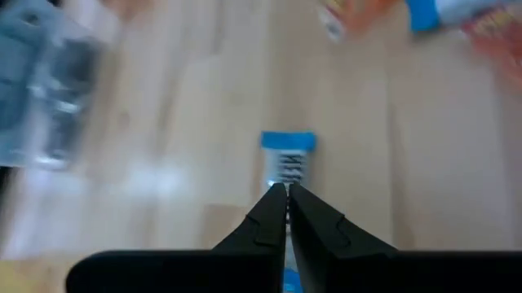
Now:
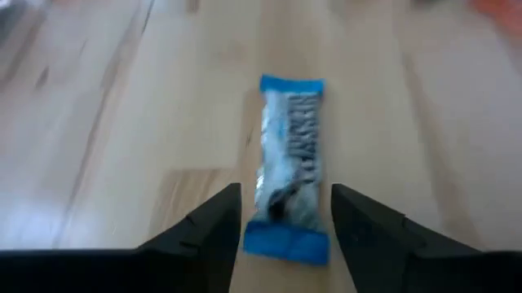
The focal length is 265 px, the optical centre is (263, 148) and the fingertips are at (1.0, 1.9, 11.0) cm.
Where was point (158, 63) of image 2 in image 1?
[193, 107]
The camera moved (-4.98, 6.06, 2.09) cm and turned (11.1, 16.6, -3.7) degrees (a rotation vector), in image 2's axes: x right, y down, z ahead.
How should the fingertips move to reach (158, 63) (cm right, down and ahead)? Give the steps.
Same point in image 1: (193, 107)
Lens distortion: small
Corrected for the turn = (193, 107) rotated by (-11.1, -16.6, 3.7) degrees = (104, 149)
Parallax in y = 149 - 63 = 86 px
Pixels from centre = 149 - 148 = 1 px
Depth = (focal length · move down - pixels from centre · move ahead) / parallax = (265 · 6.06 - 1 · 2.09) / 86 = (1605.9 - 2.09) / 86 = 1603.81 / 86 = 18.6 cm
Right of the camera = (x - centre x) · depth / focal length = (158 - 263) · 18.6 / 265 = -7.4 cm
Down from the camera = (y - centre y) · depth / focal length = (63 - 148) · 18.6 / 265 = -6.0 cm
From the fingertips = (right, down, depth) - fingertips = (-7.4, -6.0, 18.6) - (1.0, 1.9, 11.0) = (-8.4, -7.9, 7.6) cm
Is that point where the fingertips would close? no
